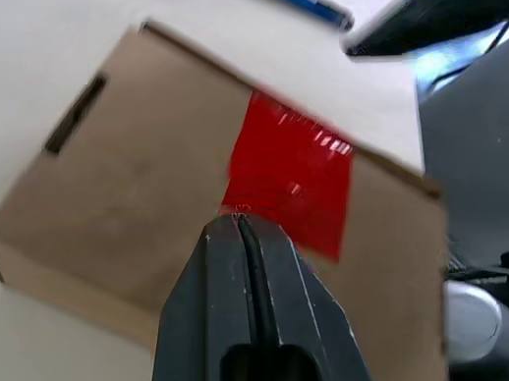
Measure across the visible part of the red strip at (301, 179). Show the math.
Actual span ≈ 4.2 cm
Edge pixels: (236, 145), (346, 202)
Span in pixels = √((346 - 236)² + (202 - 145)²) = 124 px
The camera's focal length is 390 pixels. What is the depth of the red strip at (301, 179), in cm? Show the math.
Distance from the camera = focal length × actual span / span in pixels = 390 × 4.2 / 124 = 13.2 cm
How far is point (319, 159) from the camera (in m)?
0.134
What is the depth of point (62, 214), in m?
0.098
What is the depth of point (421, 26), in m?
0.120
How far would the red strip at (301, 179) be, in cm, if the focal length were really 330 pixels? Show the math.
Distance from the camera = focal length × actual span / span in pixels = 330 × 4.2 / 124 = 11.2 cm
